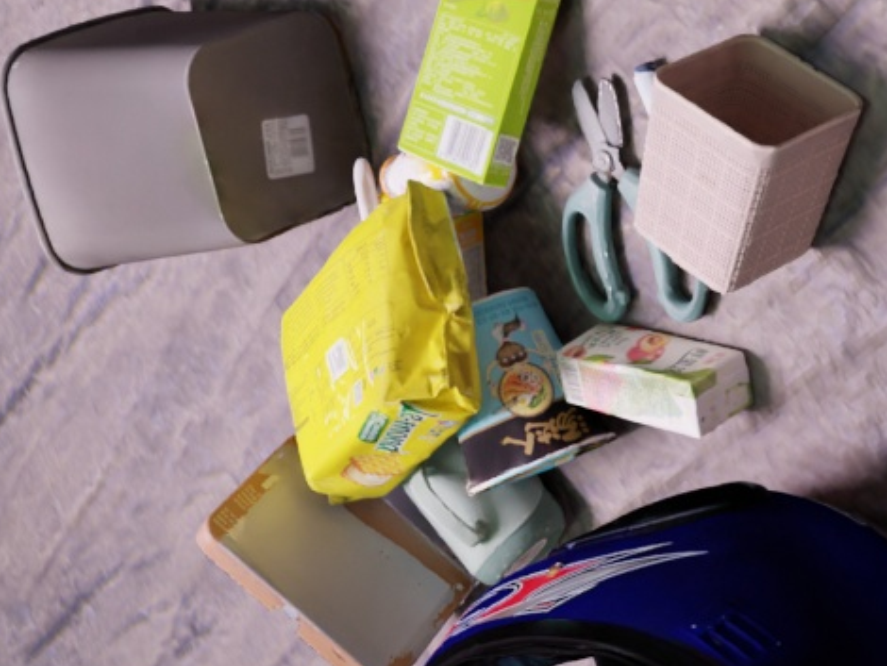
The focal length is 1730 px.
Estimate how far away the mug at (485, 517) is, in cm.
125.0
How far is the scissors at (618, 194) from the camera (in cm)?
110.0
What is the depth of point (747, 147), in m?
0.932
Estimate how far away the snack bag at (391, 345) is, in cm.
120.0
